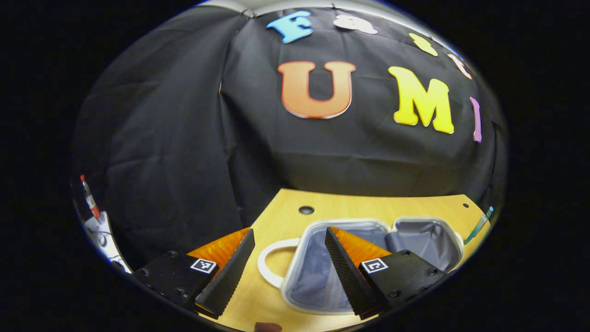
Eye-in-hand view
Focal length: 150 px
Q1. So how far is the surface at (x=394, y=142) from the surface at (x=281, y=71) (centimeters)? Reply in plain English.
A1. Taking depth into account, the surface at (x=394, y=142) and the surface at (x=281, y=71) are 52.0 cm apart.

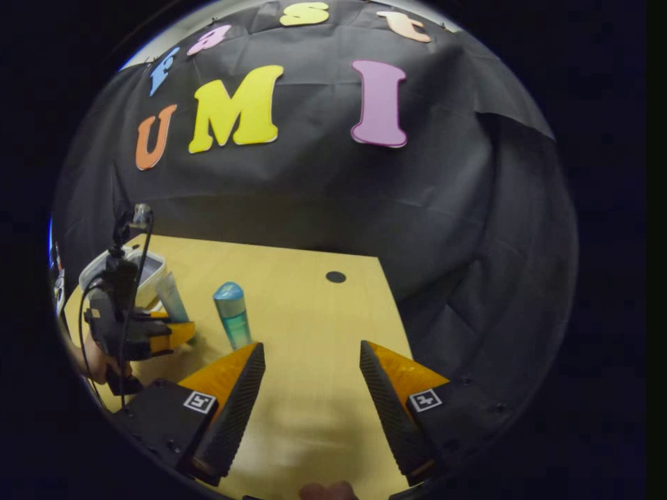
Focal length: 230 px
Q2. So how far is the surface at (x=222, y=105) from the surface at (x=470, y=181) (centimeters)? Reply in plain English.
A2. Taking depth into account, the surface at (x=222, y=105) and the surface at (x=470, y=181) are 85.4 cm apart.

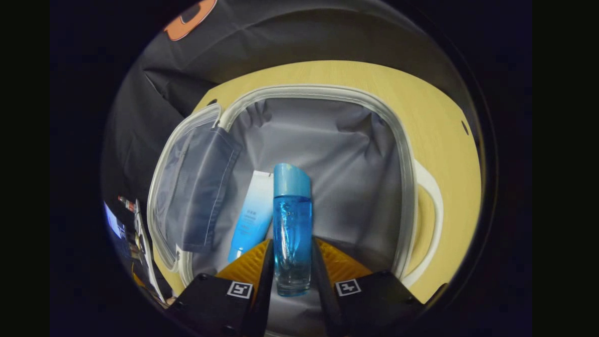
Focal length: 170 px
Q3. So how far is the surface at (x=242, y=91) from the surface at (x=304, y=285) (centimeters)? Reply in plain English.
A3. Taking depth into account, the surface at (x=242, y=91) and the surface at (x=304, y=285) are 48.1 cm apart.

